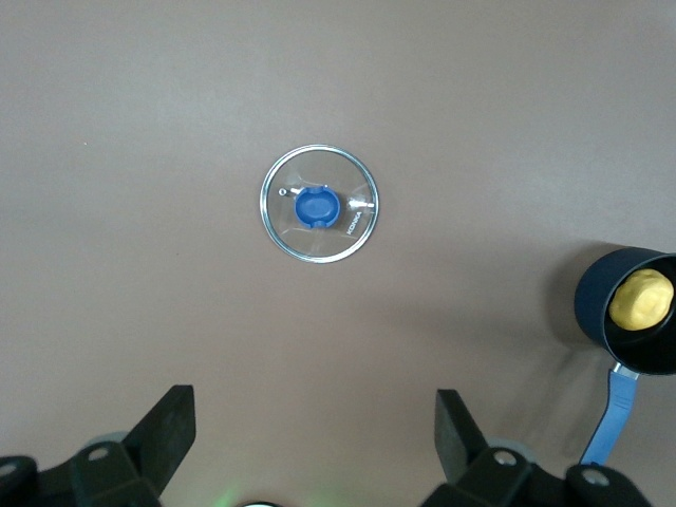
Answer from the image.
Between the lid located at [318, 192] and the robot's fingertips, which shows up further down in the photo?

the robot's fingertips

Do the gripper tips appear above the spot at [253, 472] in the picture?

yes

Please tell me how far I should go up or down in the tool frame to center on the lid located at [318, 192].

up by 4.5 inches

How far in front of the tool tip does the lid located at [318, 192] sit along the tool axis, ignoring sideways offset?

15.6 inches

